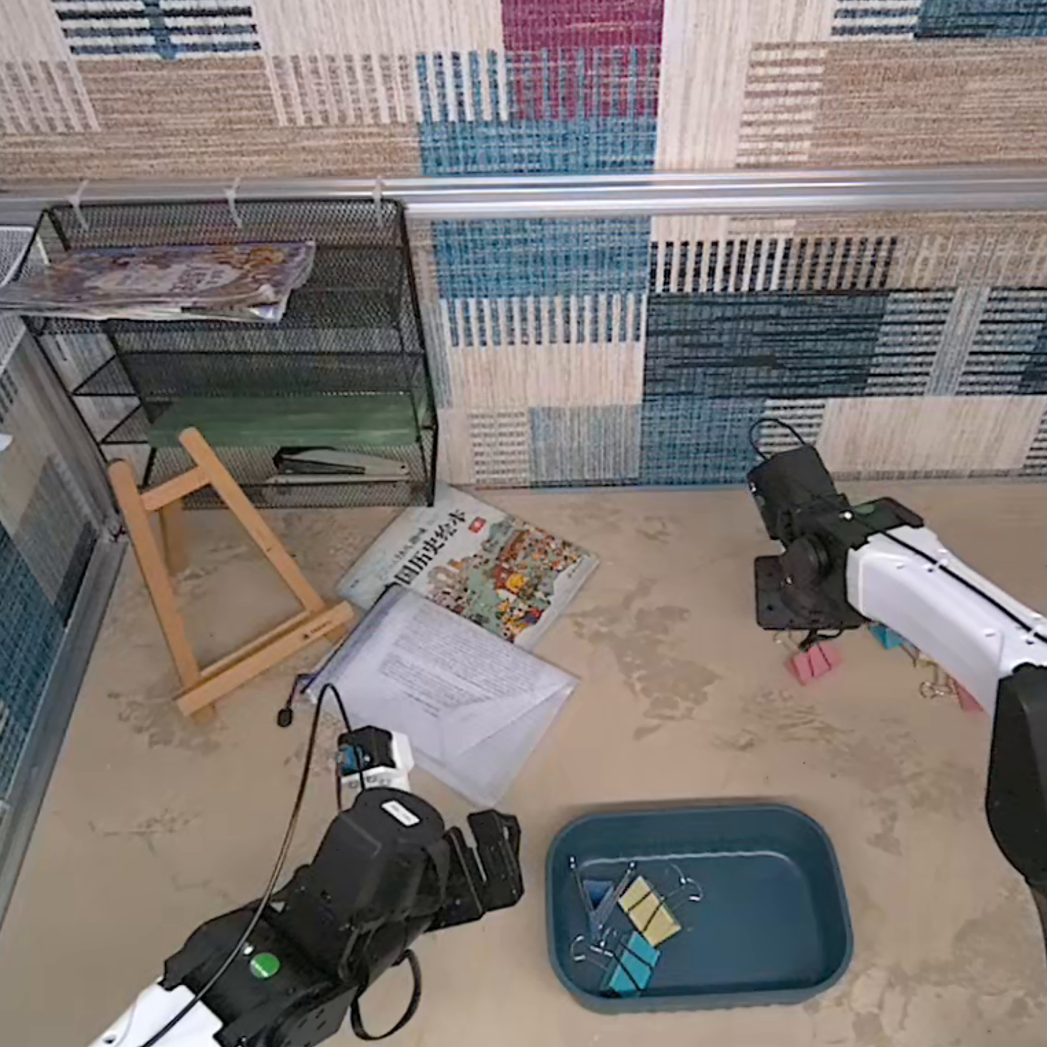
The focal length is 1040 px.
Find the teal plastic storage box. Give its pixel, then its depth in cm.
(783, 940), 89.3 cm
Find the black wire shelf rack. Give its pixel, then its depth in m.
(320, 404), 1.112 m
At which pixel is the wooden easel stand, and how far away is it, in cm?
(322, 621), 105.0 cm
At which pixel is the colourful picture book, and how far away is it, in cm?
(513, 575), 113.9 cm
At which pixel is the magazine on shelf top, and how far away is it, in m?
(230, 282), 0.883 m
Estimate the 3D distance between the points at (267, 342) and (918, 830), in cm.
81.3
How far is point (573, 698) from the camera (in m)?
1.04
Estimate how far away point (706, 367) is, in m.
1.14
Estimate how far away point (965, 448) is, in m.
1.23
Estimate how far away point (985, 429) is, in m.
1.21
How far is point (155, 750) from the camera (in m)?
1.02
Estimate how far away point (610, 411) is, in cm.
118.2
